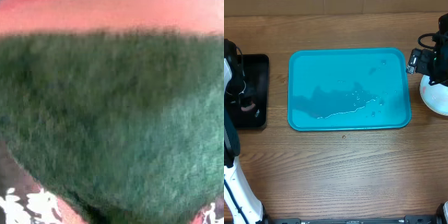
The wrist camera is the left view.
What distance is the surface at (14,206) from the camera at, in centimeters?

10.2 cm.

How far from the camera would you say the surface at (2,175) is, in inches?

3.9 in.

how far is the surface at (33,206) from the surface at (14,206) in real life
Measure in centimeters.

0.6 cm.

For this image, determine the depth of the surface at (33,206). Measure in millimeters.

101 mm.

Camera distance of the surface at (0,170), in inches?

3.9 in.

